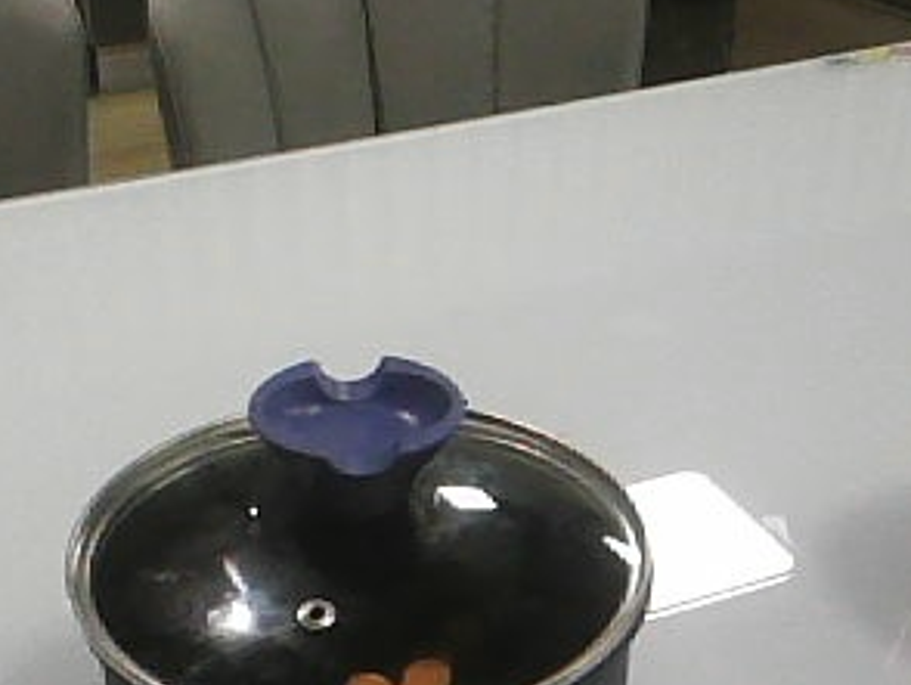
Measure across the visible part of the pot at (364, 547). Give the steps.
Actual size ≈ 16.6 cm
Opposite edges: (73, 600), (648, 559)
Size in the image = sqrt((648 - 73)^2 + (600 - 559)^2) = 576 px
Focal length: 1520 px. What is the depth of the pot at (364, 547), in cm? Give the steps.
Depth = focal length * actual size / size in the image = 1520 * 16.6 / 576 = 43.8 cm
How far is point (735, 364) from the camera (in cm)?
72.5
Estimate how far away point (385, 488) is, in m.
0.421
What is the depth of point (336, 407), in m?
0.438
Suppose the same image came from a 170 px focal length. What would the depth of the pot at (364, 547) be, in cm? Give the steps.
Depth = focal length * actual size / size in the image = 170 * 16.6 / 576 = 4.9 cm
